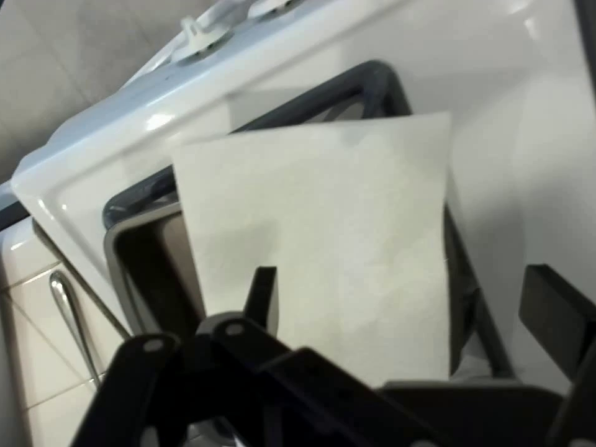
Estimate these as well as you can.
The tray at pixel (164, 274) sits 35 cm from the camera.
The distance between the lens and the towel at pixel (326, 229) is 32 cm.
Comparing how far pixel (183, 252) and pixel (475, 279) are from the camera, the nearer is pixel (183, 252).
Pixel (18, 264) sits 39 cm from the camera.
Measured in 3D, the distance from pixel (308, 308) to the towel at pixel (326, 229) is 7 cm.
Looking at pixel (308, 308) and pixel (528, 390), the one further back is pixel (308, 308).
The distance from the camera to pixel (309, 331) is 35 cm.
